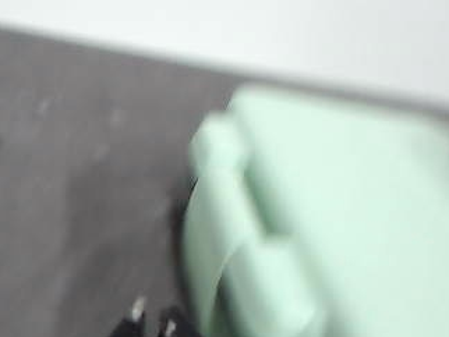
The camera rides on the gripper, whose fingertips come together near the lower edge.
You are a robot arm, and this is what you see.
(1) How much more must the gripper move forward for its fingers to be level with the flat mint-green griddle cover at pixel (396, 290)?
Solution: 11.4 cm
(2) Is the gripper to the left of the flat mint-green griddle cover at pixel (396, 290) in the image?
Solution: yes
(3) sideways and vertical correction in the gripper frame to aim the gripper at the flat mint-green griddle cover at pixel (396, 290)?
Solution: 9.4 cm right; 5.8 cm down
